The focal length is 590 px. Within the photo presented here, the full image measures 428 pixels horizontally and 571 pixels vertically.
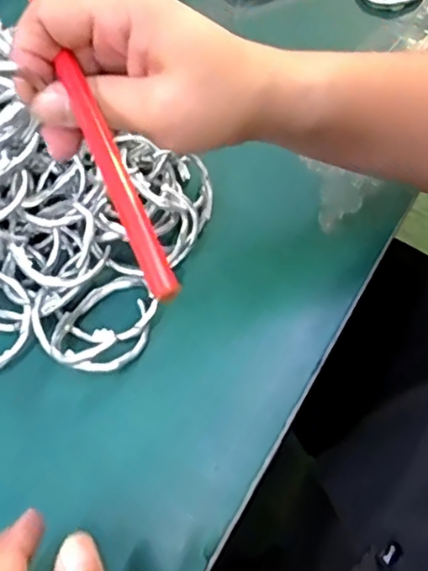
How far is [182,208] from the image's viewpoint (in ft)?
1.214

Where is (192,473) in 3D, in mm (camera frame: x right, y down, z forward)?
(-10, 97, 342)

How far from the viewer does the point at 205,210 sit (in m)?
0.387

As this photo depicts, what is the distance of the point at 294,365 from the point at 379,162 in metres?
0.129

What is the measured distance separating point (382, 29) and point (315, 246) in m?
0.201

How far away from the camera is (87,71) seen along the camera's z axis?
0.248m

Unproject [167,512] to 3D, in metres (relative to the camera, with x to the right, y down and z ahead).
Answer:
(-0.022, 0.114, 0.336)

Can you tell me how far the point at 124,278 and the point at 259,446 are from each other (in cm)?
12.6

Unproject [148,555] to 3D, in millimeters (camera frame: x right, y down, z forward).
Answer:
(-31, 131, 330)

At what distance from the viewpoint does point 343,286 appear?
36.9 cm

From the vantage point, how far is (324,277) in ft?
1.227

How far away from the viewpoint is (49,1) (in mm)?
218

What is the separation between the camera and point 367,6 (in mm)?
447

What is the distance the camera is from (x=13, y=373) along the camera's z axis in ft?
1.207

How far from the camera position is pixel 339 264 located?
374mm
